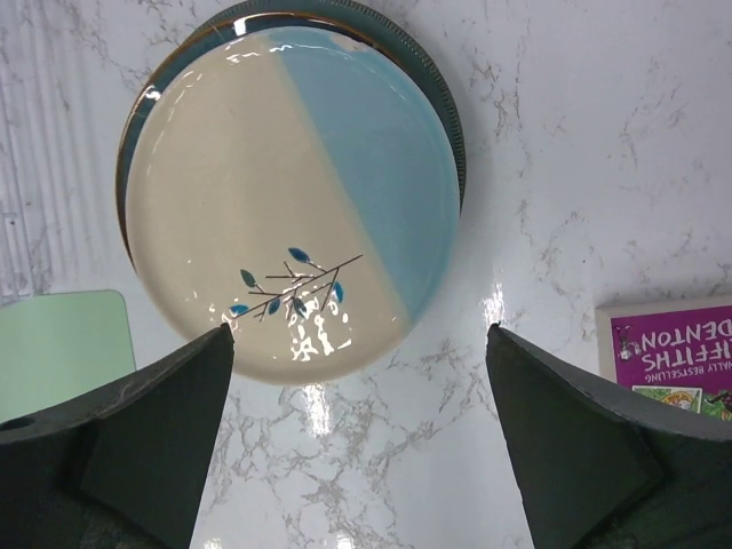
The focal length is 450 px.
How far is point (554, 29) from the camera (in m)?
0.266
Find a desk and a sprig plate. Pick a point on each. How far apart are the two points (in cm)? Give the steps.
Desk: pixel (572, 172), depth ≈ 27.6 cm
Sprig plate: pixel (291, 206), depth ≈ 26.8 cm
Offset in the image plane ≈ 17.4 cm
Depth offset = 27.6 - 26.8 = 0.8 cm
Distance = sqrt(offset in the image plane^2 + depth offset^2) = sqrt(17.4^2 + 0.8^2) = 17.4 cm
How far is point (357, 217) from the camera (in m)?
0.260
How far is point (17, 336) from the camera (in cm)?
36.9
